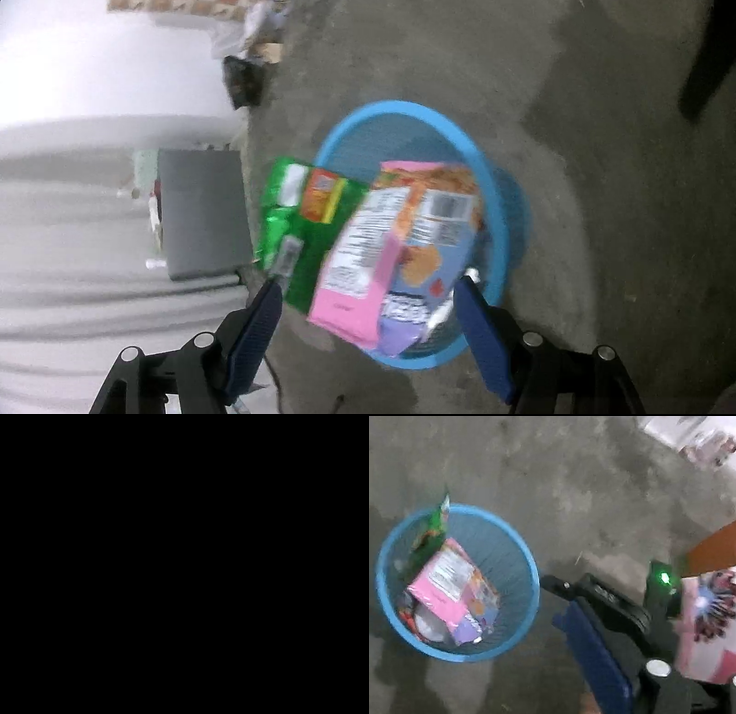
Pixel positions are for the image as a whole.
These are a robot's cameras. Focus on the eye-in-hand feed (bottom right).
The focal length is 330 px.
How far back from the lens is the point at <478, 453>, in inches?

~33.5 inches

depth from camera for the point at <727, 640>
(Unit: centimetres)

~43.9 centimetres

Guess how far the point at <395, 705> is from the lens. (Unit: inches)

~21.1 inches

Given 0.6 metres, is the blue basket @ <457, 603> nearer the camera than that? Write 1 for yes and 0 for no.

1

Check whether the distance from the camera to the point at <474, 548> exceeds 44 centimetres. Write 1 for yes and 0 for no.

1

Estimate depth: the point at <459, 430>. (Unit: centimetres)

~85.4 centimetres

